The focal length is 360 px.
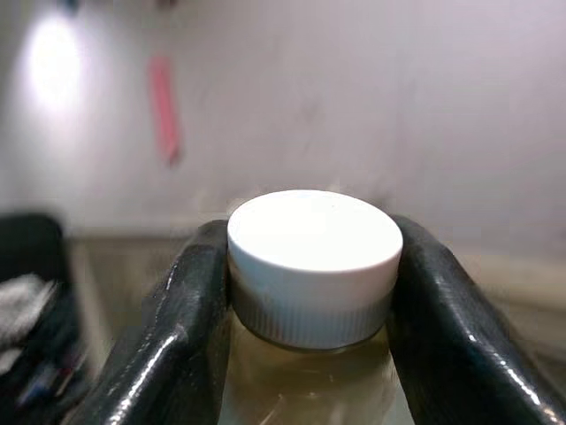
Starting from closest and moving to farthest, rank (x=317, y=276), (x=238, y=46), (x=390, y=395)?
(x=317, y=276) < (x=390, y=395) < (x=238, y=46)

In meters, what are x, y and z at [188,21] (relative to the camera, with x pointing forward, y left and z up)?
(0.860, 0.229, 0.453)

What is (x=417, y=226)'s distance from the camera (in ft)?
0.278

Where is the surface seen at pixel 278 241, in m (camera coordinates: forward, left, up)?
(0.071, 0.001, -0.007)

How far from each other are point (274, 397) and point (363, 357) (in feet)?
0.070

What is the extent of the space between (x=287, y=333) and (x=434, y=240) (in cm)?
3.8

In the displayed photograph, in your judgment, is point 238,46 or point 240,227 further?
point 238,46

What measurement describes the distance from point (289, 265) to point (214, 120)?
33.47 inches

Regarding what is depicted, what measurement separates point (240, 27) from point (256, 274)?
86.0 cm

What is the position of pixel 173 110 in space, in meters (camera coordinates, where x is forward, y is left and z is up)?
(0.928, 0.286, 0.256)

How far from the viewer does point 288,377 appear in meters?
0.075

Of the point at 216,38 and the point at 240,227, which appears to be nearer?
the point at 240,227

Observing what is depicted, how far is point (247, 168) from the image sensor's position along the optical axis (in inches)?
33.25

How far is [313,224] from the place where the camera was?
0.257ft

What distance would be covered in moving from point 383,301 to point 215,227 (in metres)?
0.042

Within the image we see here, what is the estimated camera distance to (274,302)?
0.066 m

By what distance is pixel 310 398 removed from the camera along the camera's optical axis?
0.076 metres

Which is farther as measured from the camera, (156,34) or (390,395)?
(156,34)

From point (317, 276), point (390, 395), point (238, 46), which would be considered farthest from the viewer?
point (238, 46)

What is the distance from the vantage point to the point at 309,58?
2.537ft

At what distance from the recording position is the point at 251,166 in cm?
84.0

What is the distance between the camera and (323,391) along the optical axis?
75 mm
